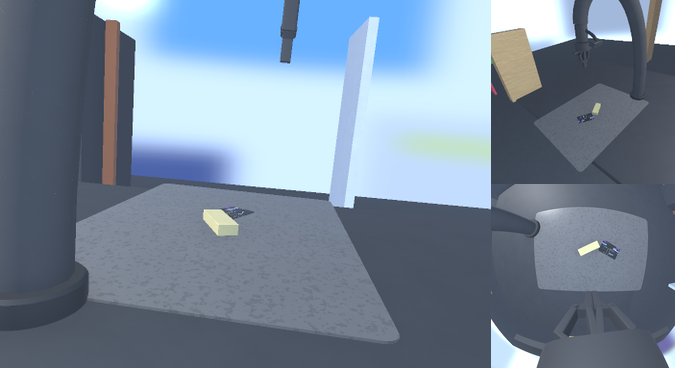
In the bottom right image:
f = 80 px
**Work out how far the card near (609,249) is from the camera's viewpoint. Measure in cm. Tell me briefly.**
About 33.7 cm.

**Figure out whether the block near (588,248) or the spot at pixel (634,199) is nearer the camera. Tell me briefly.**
The block near (588,248), I think.

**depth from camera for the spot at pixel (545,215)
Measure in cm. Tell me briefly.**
About 29.1 cm.

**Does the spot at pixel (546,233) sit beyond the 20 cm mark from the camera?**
Yes.

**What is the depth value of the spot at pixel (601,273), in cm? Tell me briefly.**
It's 37.0 cm away.

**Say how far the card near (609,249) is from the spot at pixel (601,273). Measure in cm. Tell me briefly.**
About 11.1 cm, straight-line.

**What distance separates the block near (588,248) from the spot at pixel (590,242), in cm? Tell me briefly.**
My estimate is 3.1 cm.

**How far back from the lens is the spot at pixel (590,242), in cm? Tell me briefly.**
33.1 cm, roughly.

